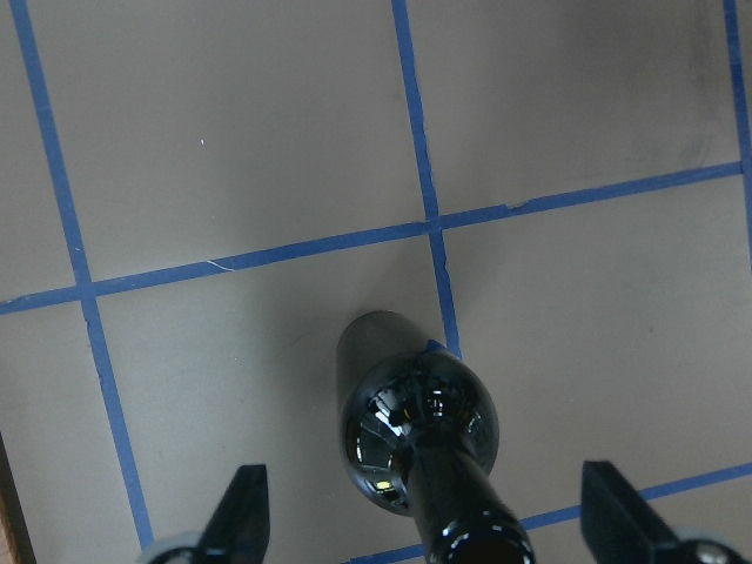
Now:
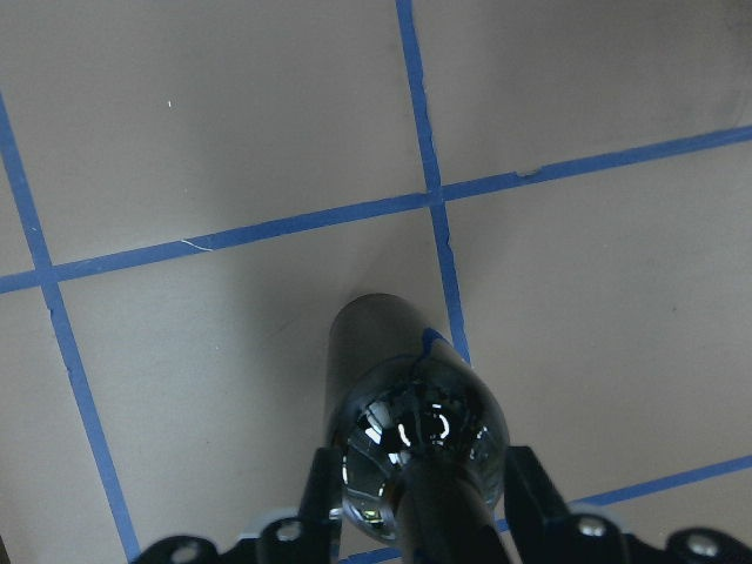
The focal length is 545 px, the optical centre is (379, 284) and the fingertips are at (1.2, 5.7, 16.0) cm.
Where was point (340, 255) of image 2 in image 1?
[348, 276]
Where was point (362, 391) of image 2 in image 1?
[371, 382]
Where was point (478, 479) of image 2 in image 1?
[474, 452]
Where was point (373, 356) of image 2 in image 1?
[378, 356]
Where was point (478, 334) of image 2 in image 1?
[472, 350]
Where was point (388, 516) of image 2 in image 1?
[398, 483]
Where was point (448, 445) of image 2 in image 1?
[447, 417]
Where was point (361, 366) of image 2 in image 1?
[368, 364]
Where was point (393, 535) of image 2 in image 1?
[402, 498]
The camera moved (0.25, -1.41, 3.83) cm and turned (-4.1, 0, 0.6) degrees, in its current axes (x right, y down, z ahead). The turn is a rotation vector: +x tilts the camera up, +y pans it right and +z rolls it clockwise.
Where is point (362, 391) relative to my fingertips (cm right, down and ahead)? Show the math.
Same point in image 1: (371, 382)
Lens distortion: small
With the camera's turn undone = (371, 382) rotated by (4.1, 0, -0.6) degrees = (372, 342)
Parallax in y = 342 − 391 = -49 px
Pixels from centre = 342 − 284 = 58 px
Depth = (focal length × move down − pixels from centre × move ahead) ÷ parallax = (545 × (-1.41) − 58 × 3.83) ÷ (-49) = (-768.45 − 222.14) ÷ (-49) = -990.59 ÷ (-49) = 20.2 cm
Right of the camera = (x − centre x) × depth ÷ focal length = (362 − 379) × 20.2 ÷ 545 = -0.6 cm
Down from the camera = (y − centre y) × depth ÷ focal length = (391 − 284) × 20.2 ÷ 545 = 4.0 cm
Offset = (right, down, depth) − fingertips = (-0.6, 4.0, 20.2) − (1.2, 5.7, 16.0) = (-1.8, -1.7, 4.2) cm
Between the fingers? no
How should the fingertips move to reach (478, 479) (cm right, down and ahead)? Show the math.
Same point in image 1: (474, 452)
Lens distortion: small
With the camera's turn undone = (474, 452) rotated by (4.1, 0, -0.6) degrees = (474, 409)
Parallax in y = 409 − 479 = -70 px
Pixels from centre = 409 − 284 = 125 px
Depth = (focal length × move down − pixels from centre × move ahead) ÷ parallax = (545 × (-1.41) − 125 × 3.83) ÷ (-70) = (-768.45 − 478.75) ÷ (-70) = -1247.2 ÷ (-70) = 17.8 cm
Right of the camera = (x − centre x) × depth ÷ focal length = (478 − 379) × 17.8 ÷ 545 = 3.2 cm
Down from the camera = (y − centre y) × depth ÷ focal length = (479 − 284) × 17.8 ÷ 545 = 6.4 cm
Offset = (right, down, depth) − fingertips = (3.2, 6.4, 17.8) − (1.2, 5.7, 16.0) = (2.0, 0.7, 1.8) cm
Between the fingers? no
